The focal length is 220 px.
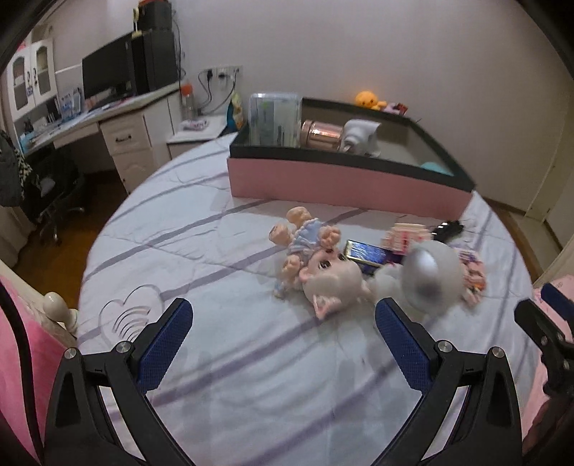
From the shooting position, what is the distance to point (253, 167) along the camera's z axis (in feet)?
0.64

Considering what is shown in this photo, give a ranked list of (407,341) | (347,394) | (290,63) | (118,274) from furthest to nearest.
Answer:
1. (290,63)
2. (118,274)
3. (347,394)
4. (407,341)

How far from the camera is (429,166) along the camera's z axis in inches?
8.56

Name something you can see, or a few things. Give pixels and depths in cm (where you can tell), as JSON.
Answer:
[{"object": "clear packet", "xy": [274, 120]}, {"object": "copper jar", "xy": [321, 134], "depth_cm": 25.2}, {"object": "doll", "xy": [309, 251], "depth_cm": 13.6}, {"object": "monitor", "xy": [108, 72]}, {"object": "gold-edged case", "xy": [370, 253], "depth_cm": 16.1}]

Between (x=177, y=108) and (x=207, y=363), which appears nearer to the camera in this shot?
(x=207, y=363)

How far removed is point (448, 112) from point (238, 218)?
1696mm

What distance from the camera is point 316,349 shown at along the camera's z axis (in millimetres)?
120

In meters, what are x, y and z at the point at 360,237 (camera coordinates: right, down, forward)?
(0.069, 0.001, 0.186)

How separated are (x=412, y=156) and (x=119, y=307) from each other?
17.12 inches

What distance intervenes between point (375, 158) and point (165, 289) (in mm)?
201

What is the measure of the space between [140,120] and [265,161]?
0.94m

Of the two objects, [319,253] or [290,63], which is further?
[290,63]

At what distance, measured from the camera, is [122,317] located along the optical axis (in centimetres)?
12.1

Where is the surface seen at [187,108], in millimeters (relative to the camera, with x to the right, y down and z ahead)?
(-561, -758, 1066)

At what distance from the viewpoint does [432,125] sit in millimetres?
1135

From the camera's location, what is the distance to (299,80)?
1050 millimetres

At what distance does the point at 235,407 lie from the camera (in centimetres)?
9.3

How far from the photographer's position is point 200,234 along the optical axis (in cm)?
18.0
